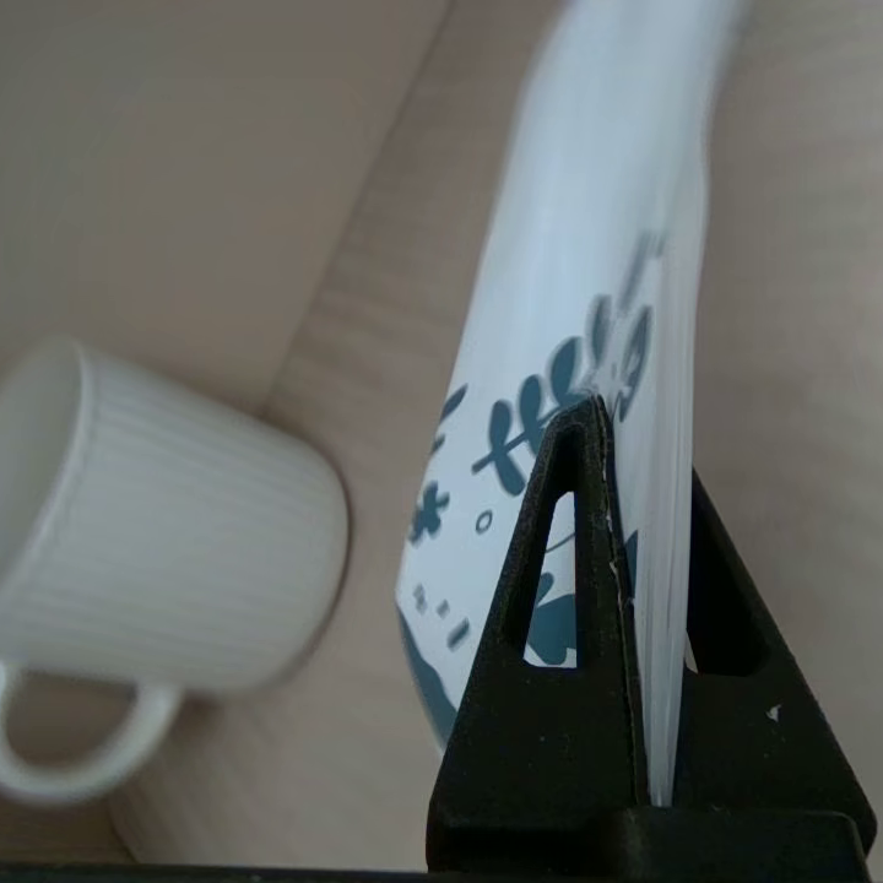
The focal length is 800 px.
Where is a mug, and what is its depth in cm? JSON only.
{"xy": [158, 553], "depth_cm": 22.3}
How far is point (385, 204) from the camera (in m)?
0.32
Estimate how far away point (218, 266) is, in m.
0.32
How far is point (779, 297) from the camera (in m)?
0.20
